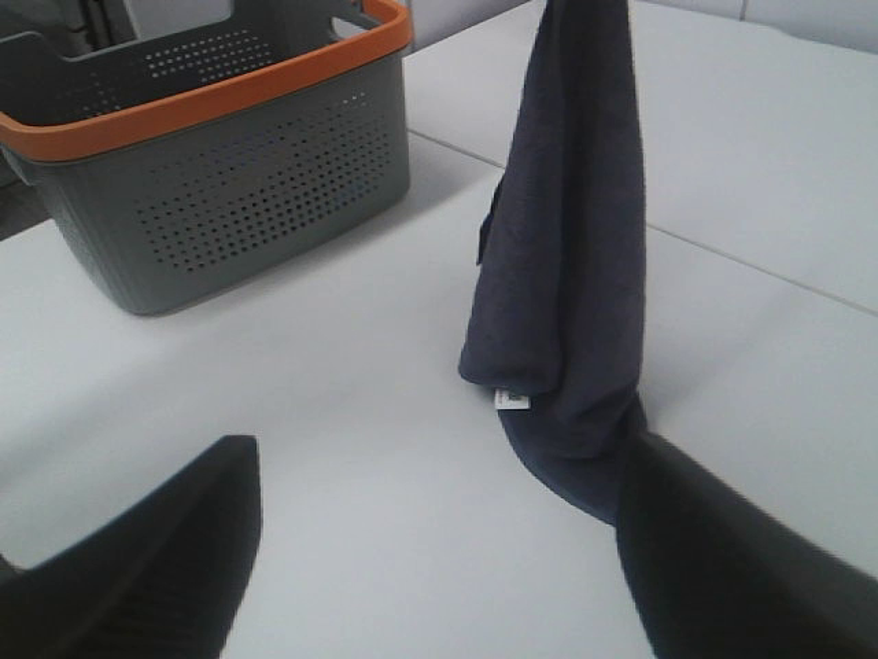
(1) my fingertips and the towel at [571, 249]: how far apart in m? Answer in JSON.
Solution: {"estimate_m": 0.265}
